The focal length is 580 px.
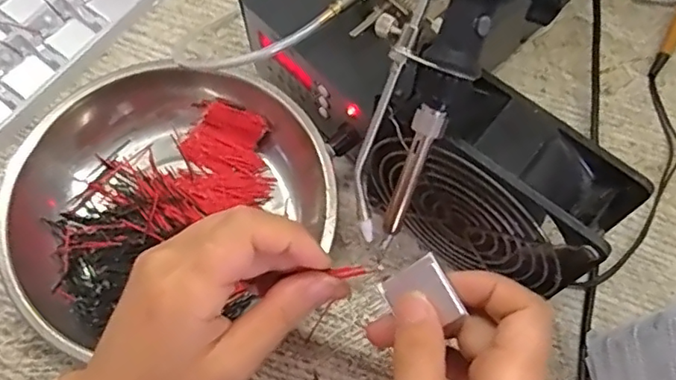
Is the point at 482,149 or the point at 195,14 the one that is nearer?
the point at 482,149

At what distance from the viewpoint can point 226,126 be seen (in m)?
0.38

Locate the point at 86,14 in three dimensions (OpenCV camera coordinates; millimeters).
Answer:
(-172, -118, 416)

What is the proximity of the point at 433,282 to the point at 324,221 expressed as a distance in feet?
0.34

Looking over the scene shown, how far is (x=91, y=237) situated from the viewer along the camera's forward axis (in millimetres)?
352

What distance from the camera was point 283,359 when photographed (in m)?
0.33

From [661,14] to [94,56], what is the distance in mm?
394

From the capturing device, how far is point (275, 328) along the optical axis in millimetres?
239

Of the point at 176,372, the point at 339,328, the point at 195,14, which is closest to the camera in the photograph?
the point at 176,372

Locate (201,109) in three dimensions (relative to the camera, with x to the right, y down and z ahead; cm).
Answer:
(-8.8, -5.0, 38.4)

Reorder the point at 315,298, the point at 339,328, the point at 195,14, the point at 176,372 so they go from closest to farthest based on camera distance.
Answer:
the point at 176,372, the point at 315,298, the point at 339,328, the point at 195,14

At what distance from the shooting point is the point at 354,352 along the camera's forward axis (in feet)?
1.08

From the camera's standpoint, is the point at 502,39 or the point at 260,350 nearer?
the point at 260,350

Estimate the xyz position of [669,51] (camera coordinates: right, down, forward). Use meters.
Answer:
(0.227, -0.093, 0.400)

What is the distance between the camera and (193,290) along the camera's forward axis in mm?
218

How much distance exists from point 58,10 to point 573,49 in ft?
1.17

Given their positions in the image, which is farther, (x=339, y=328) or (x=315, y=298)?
(x=339, y=328)

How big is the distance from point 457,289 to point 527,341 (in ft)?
0.12

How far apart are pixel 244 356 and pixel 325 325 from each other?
4.29 inches

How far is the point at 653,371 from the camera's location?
259 millimetres

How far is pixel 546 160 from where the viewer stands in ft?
0.82

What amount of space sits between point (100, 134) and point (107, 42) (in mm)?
94

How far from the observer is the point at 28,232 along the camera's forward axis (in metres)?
0.34
